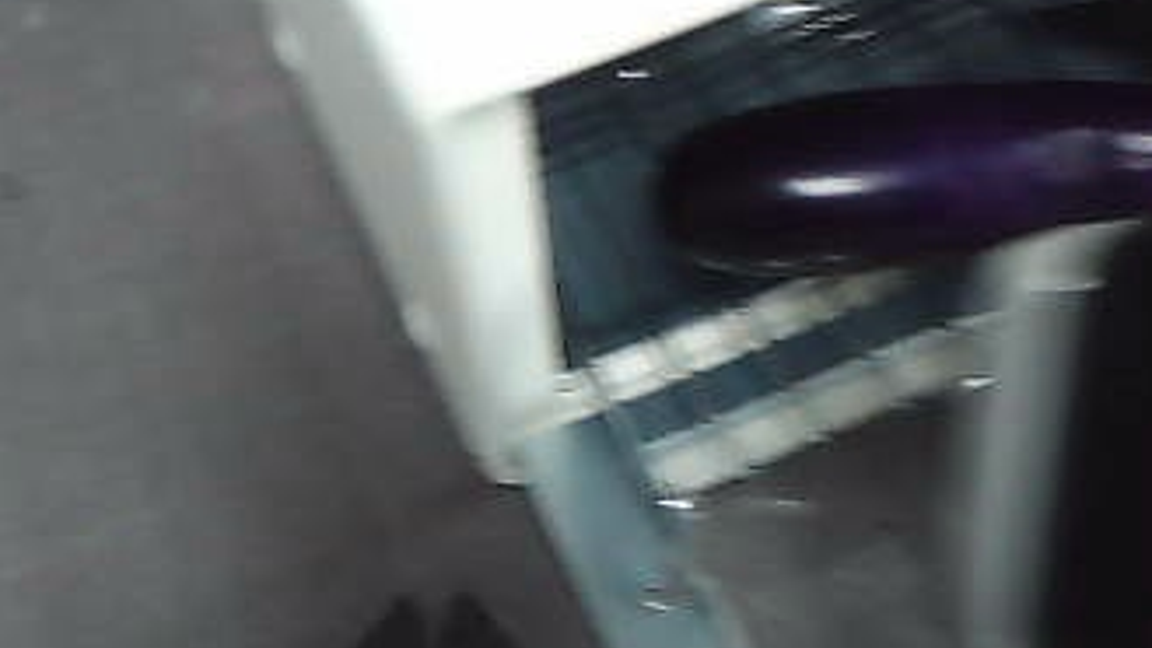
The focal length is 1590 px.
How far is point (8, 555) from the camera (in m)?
0.50
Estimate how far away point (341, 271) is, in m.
0.55
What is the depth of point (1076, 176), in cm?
41.1
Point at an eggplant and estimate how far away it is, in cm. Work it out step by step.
Location: (891, 169)
Opposite edges: (963, 84), (984, 244)
Size in the image = √((984 − 963)² + (244 − 84)²) = 161 px
True size ≈ 4.2 cm
Distance from the camera = focal length × true size / size in the image = 1590 × 4.2 / 161 = 41.5 cm
